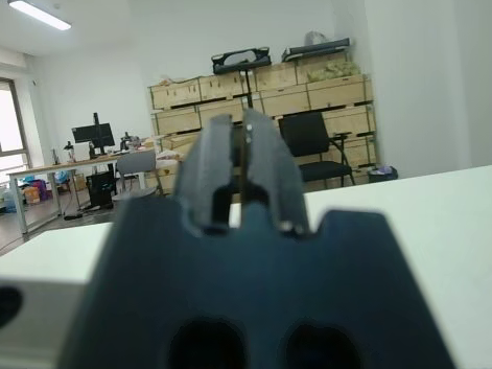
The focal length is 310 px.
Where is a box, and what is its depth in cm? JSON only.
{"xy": [286, 100], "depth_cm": 349.4}
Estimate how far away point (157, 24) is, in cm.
368.3
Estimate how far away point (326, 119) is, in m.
3.366
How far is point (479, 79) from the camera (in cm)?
280.3
